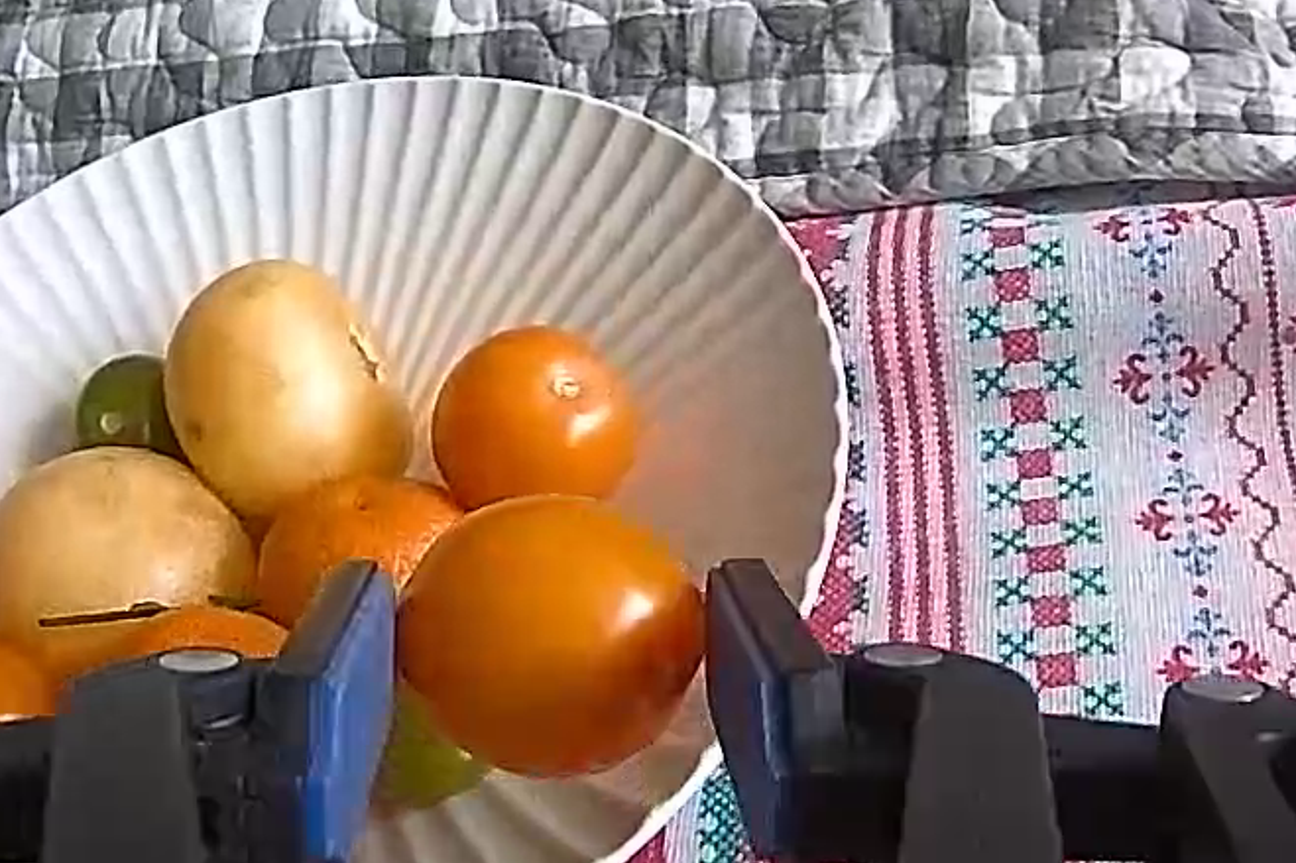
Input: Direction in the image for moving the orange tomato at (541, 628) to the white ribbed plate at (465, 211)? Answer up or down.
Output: up
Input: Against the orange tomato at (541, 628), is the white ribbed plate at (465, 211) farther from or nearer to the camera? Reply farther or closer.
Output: farther
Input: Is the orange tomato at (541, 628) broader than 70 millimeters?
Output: no
